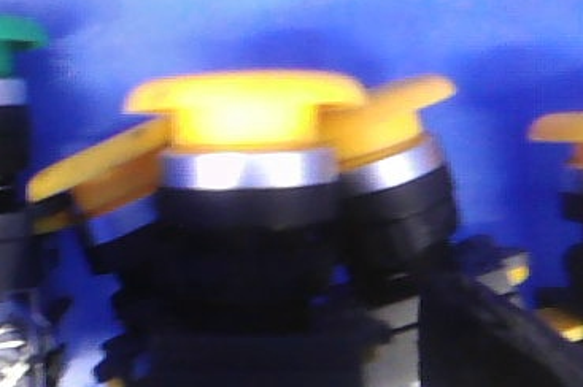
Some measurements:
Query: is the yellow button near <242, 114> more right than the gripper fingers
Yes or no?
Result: Yes
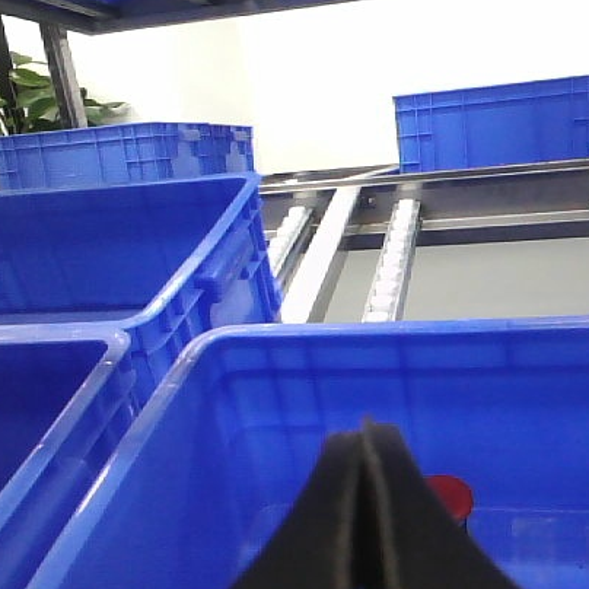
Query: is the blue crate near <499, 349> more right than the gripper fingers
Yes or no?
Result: Yes
